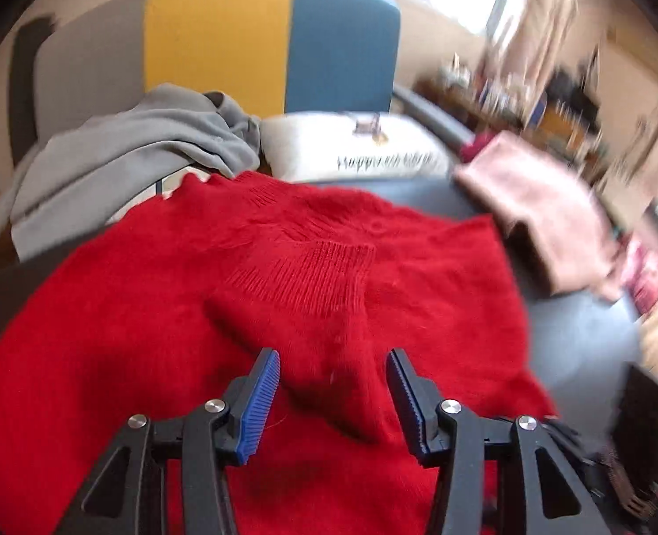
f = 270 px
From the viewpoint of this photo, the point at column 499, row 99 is 834 mm away.
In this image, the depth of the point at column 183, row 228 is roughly 227 mm.
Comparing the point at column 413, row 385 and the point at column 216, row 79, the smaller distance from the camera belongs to the point at column 413, row 385.
